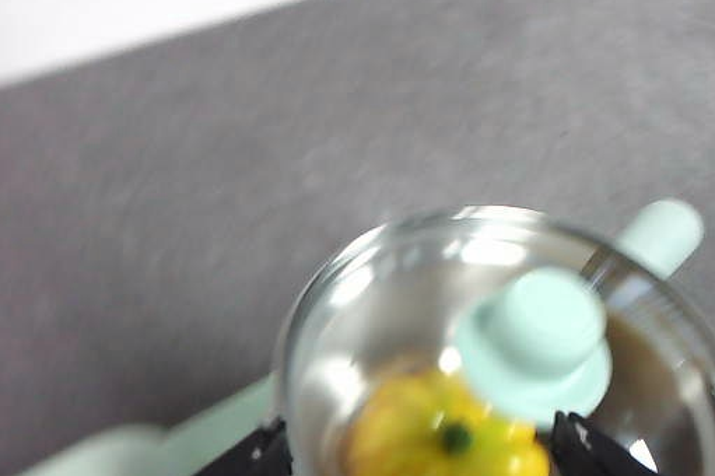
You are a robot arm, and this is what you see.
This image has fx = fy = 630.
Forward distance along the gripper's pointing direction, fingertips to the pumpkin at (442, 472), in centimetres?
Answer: approximately 7.7 cm
